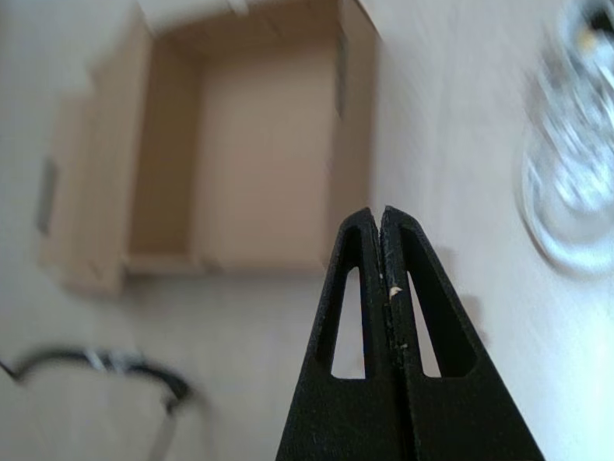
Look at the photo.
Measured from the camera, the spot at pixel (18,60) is 116.0 cm away.
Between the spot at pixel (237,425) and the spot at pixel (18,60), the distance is 96.2 cm.
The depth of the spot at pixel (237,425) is 70.9 cm.
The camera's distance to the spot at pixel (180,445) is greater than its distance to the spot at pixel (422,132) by 11.3 cm.
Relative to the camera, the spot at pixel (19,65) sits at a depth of 115.3 cm.
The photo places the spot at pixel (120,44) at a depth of 83.1 cm.
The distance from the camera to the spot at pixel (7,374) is 100.6 cm.
